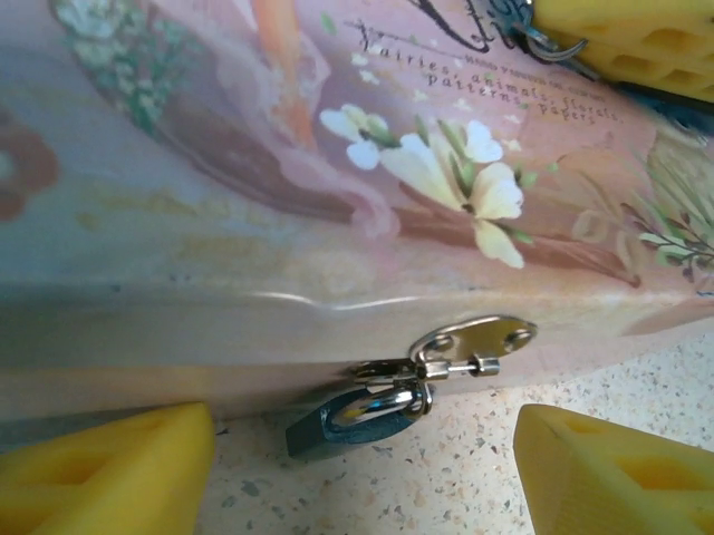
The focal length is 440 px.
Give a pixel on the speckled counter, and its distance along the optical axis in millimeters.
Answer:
(469, 490), 136 millimeters

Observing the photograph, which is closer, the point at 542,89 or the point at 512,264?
the point at 512,264

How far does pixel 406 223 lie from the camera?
6.2 cm

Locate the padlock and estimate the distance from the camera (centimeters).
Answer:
(355, 419), 8.8 centimeters

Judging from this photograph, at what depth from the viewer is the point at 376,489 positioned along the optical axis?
0.125 m

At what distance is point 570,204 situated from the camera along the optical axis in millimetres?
78

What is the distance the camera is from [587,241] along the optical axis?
0.248ft

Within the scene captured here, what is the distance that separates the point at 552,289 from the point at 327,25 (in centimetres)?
5.7

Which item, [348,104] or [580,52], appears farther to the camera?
[580,52]

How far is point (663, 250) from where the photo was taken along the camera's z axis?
0.083m

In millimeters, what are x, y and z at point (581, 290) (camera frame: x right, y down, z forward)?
(36, 4, 69)

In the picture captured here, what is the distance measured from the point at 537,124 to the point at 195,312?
2.89 inches

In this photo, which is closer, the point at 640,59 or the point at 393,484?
the point at 640,59

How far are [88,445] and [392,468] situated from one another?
0.086 meters

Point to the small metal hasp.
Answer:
(474, 340)

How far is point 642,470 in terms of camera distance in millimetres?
70

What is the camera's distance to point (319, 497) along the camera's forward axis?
11.8 cm

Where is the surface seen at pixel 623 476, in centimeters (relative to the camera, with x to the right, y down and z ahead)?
(3.8, 3.0, 6.2)

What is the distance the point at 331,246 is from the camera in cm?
5.5

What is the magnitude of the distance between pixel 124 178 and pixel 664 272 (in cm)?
8.9
